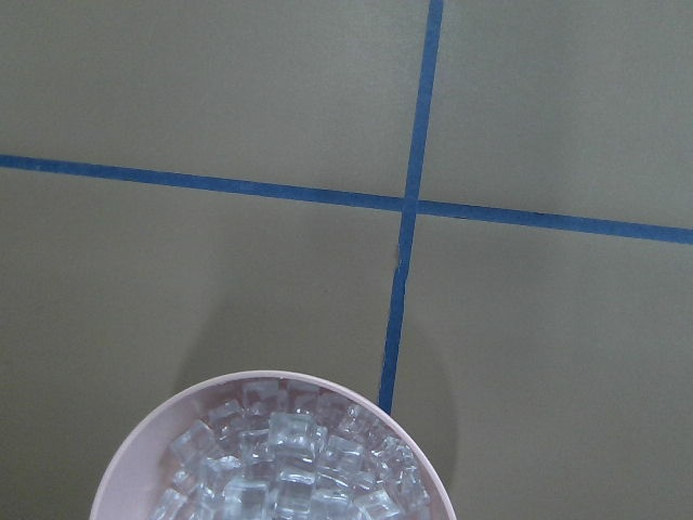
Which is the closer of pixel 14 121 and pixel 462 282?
pixel 462 282

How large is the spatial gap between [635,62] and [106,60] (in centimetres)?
39.2

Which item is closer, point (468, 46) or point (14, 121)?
point (468, 46)

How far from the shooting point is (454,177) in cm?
35.8

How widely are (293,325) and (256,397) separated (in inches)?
2.74

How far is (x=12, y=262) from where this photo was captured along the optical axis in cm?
39.0

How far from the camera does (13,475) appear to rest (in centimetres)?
38.0

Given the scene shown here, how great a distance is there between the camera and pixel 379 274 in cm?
35.9

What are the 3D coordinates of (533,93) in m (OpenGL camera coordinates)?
(0.131, 0.117, -0.355)

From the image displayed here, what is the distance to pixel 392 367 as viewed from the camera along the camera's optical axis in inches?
13.96

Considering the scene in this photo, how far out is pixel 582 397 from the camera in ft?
1.118

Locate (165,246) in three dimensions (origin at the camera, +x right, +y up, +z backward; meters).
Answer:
(-0.138, 0.009, -0.377)

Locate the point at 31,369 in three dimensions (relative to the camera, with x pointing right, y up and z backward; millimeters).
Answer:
(-242, -86, -383)

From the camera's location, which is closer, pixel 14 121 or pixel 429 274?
pixel 429 274

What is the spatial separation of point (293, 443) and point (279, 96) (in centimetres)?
24.4

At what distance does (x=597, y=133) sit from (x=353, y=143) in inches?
6.72

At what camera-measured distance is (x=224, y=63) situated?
1.248 ft

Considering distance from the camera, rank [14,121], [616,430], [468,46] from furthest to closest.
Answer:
[14,121]
[468,46]
[616,430]

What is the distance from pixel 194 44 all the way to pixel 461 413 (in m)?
0.337

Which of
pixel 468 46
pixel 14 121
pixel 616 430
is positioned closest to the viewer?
pixel 616 430

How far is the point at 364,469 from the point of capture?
29.8cm

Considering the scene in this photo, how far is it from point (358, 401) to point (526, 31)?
11.16 inches

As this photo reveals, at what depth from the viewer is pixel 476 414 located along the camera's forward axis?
0.347m
